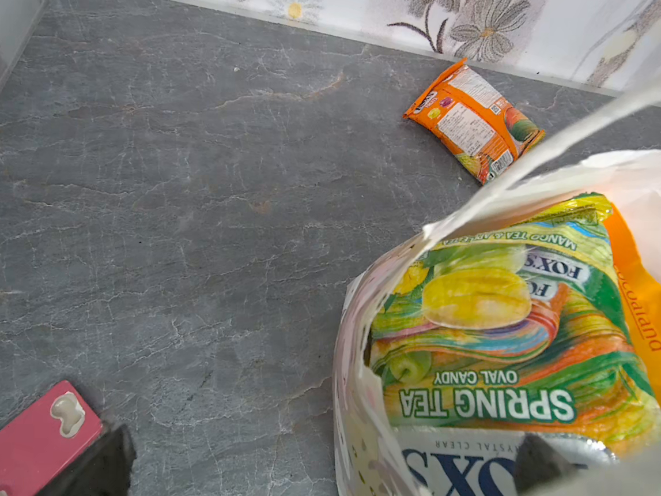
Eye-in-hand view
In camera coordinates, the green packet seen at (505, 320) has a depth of 18 cm.
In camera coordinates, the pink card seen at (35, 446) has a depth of 28 cm.
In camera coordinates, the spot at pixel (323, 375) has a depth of 35 cm.
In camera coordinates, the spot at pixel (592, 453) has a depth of 15 cm.
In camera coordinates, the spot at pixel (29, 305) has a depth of 32 cm.
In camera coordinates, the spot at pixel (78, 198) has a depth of 36 cm.
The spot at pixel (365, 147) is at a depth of 46 cm.
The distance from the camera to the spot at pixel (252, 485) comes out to 30 cm.
